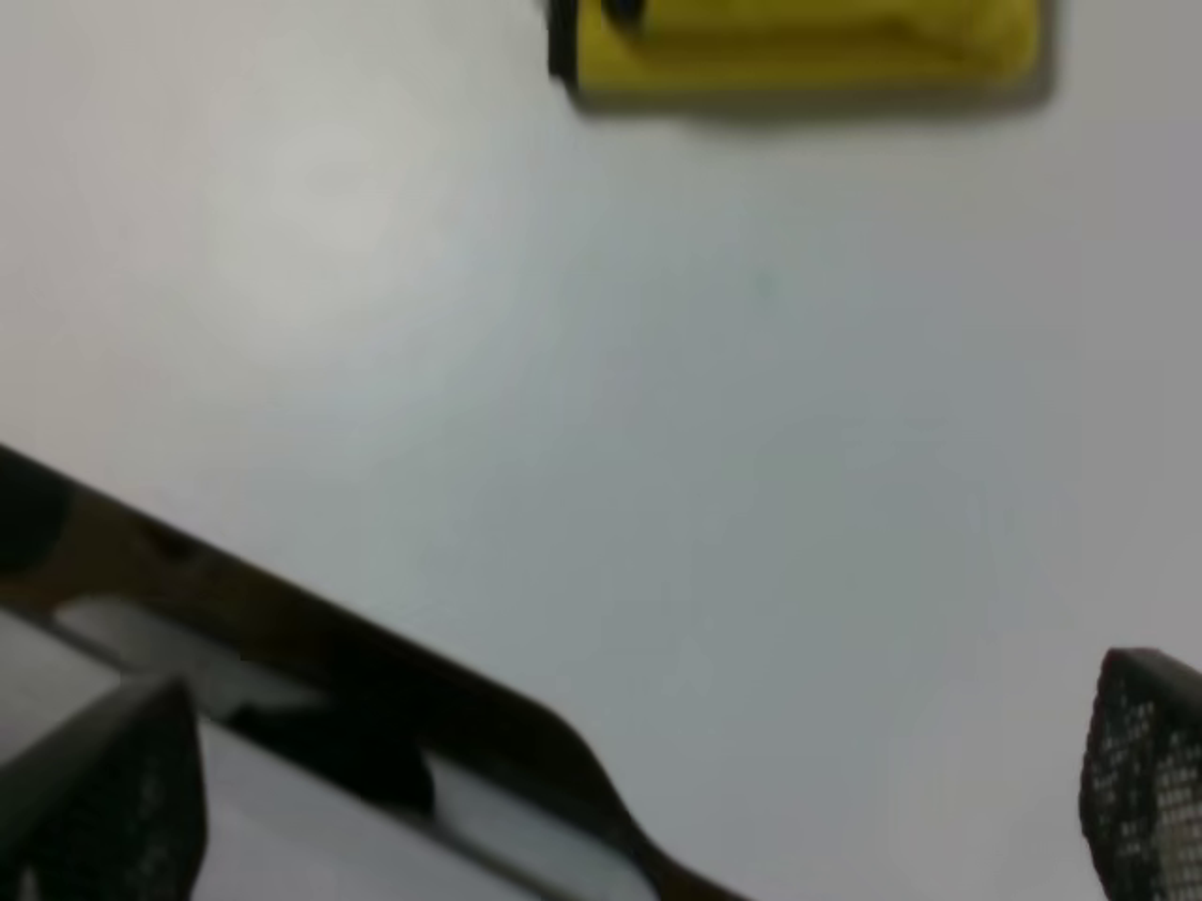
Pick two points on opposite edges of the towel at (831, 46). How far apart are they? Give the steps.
Real span ≈ 15.9 cm
Endpoints: (551, 46), (1037, 46)
Span in pixels = 1037 - 551 = 486 px
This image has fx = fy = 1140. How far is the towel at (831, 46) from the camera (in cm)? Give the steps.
Depth = focal length × real span / span in pixels = 1140 × 15.9 / 486 = 37.3 cm
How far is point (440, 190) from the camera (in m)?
0.40
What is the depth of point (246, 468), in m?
0.40
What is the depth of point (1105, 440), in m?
0.36
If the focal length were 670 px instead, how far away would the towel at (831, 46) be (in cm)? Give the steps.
Depth = focal length × real span / span in pixels = 670 × 15.9 / 486 = 21.9 cm
